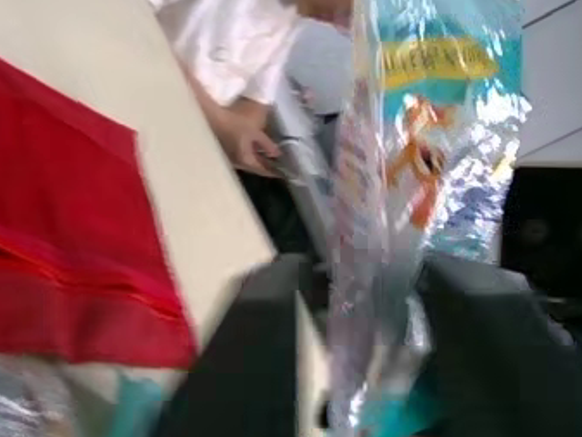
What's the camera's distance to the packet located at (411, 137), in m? 0.108 meters.
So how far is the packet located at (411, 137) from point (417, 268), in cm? 2.1 centimeters.
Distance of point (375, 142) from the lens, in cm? 10.5 centimeters.
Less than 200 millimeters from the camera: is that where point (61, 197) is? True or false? False.
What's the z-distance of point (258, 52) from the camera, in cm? 114.3 centimeters.
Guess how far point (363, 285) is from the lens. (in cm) 10.3 centimeters.
